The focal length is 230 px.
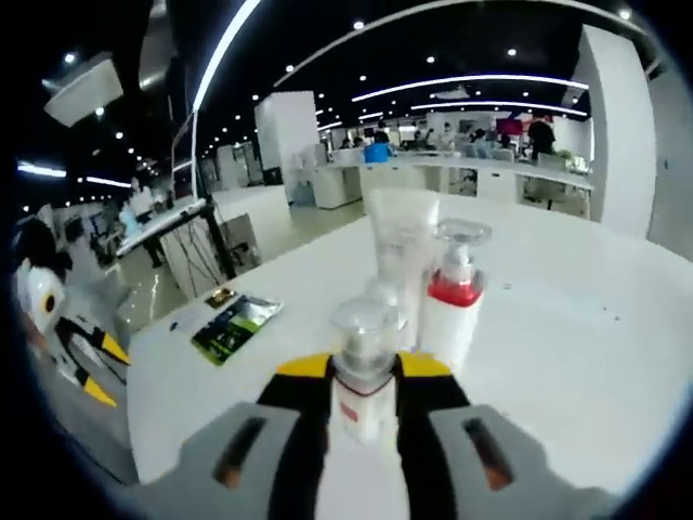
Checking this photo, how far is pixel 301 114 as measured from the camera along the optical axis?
13.250 ft

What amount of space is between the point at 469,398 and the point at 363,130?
20.119ft

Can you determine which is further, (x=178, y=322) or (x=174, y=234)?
(x=174, y=234)

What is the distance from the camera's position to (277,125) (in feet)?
12.427

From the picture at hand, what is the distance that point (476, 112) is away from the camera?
4.115 meters

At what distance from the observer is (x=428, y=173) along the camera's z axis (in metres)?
2.769

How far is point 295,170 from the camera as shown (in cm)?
432.4

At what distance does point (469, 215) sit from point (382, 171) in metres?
2.317

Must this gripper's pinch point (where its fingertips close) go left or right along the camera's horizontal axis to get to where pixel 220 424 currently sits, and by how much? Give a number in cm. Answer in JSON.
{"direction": "left", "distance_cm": 5.6}

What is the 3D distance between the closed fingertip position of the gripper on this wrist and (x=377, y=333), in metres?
0.038

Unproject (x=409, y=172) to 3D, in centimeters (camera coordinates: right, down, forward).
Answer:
(57.9, -97.1, 256.0)

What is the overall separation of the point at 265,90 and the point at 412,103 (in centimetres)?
359.4

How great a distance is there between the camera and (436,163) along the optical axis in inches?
96.07

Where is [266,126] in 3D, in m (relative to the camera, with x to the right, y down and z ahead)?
(-1.992, -2.691, 3.943)

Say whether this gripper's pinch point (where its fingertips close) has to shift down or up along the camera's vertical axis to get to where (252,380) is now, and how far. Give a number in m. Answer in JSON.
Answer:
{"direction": "down", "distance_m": 0.098}

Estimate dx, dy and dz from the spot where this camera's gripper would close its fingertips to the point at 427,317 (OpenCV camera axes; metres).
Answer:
(0.039, -0.006, 0.038)

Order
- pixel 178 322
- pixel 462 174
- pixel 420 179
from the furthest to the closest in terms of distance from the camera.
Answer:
pixel 462 174 > pixel 420 179 > pixel 178 322

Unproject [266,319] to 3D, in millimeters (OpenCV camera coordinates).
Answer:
(-147, 101, 321)

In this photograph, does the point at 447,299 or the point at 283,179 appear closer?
the point at 447,299

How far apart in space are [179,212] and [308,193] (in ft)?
13.309

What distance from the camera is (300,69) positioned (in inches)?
121.97

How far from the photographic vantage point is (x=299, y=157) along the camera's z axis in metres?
4.076

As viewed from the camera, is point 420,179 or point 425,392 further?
point 420,179

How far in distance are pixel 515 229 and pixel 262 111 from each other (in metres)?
5.163

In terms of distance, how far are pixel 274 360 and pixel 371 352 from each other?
0.213 meters

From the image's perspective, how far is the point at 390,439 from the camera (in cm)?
15.2

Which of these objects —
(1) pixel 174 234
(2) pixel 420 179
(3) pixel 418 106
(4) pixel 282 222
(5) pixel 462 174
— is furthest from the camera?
(3) pixel 418 106
